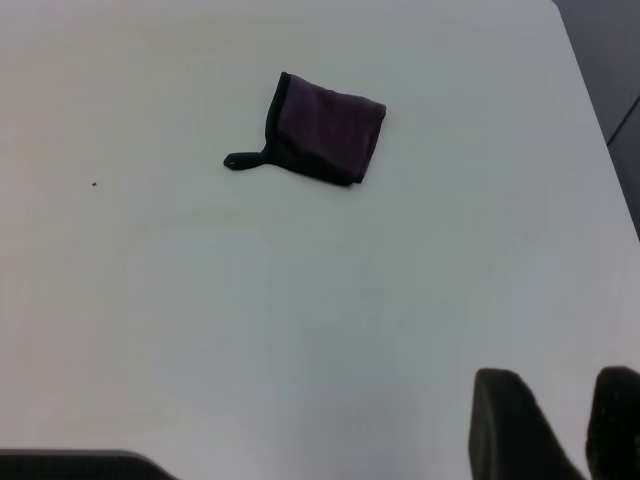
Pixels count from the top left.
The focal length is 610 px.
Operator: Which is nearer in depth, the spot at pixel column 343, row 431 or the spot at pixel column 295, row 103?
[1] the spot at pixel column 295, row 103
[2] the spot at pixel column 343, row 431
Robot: [2] the spot at pixel column 343, row 431
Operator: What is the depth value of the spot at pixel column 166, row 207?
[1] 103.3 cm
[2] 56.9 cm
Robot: [2] 56.9 cm
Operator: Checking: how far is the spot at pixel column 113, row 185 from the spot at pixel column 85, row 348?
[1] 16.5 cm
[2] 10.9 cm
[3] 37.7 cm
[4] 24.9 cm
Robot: [1] 16.5 cm
